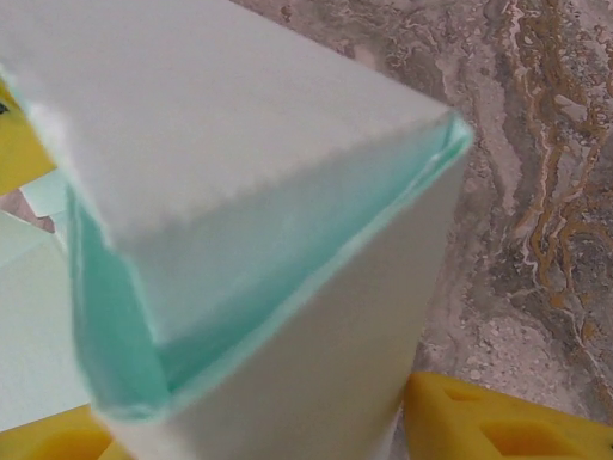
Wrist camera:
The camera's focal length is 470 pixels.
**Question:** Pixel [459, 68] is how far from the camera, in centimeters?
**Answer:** ~23.1 cm

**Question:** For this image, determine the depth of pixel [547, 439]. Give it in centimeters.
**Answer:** ~7.0 cm

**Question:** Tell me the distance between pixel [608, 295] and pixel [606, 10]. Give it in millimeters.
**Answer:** ~137 mm

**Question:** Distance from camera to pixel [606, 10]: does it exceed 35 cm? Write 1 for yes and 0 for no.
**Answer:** 0

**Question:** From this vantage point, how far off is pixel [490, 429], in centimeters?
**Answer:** ~7.1 cm

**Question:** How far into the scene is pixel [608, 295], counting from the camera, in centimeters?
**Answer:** ~18.9 cm

